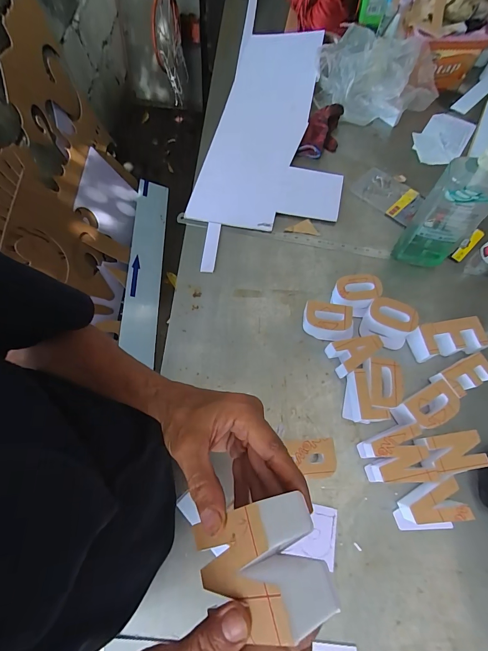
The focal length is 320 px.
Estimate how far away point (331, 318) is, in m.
0.561
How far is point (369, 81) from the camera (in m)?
0.731
